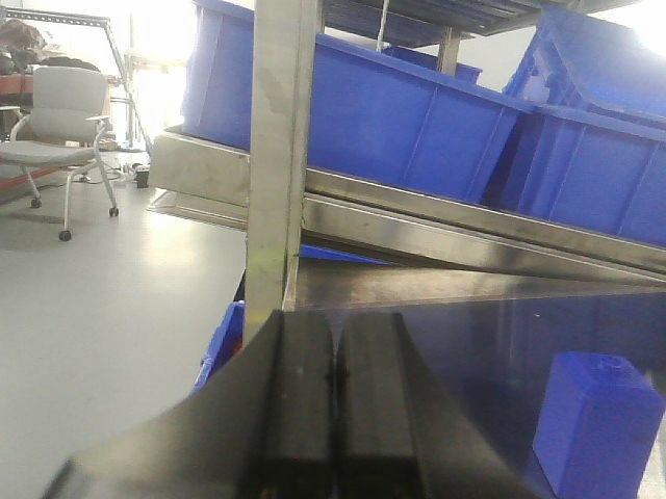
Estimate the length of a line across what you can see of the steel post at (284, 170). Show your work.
True size ≈ 6.4 cm
Edges: (249, 169), (305, 172)
Apparent size = √((305 − 249)² + (172 − 169)²) = 56 px
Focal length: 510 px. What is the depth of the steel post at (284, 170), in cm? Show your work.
Distance from the camera = focal length × true size ÷ apparent size = 510 × 6.4 ÷ 56 = 58.3 cm
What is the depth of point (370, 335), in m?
0.102
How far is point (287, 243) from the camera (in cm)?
61.0
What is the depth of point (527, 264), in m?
0.650
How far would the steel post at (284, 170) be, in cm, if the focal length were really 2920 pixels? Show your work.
Distance from the camera = focal length × true size ÷ apparent size = 2920 × 6.4 ÷ 56 = 333.7 cm
